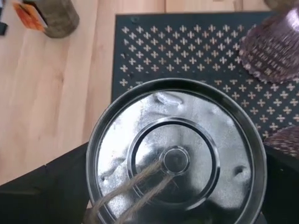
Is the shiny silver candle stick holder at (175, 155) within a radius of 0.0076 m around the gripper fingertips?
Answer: No
